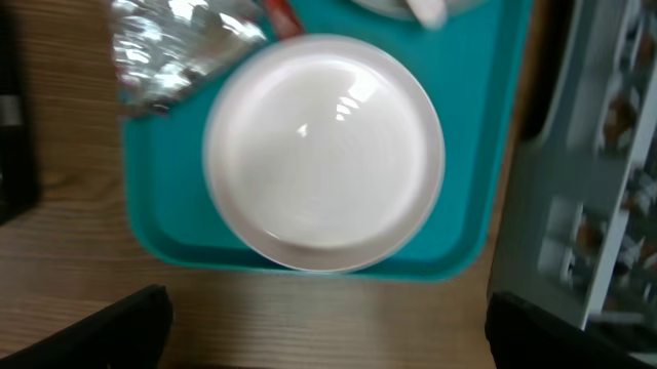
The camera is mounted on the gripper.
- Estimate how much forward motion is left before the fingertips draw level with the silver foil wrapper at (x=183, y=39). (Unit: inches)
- About 7.4 in
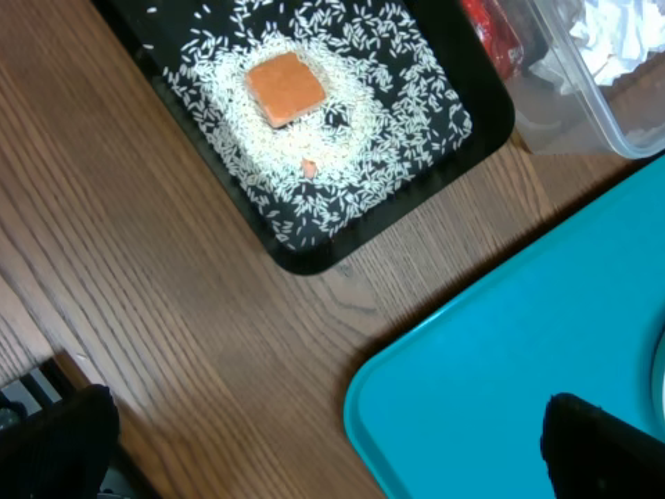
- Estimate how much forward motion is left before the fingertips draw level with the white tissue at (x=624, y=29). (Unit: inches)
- About 10.2 in
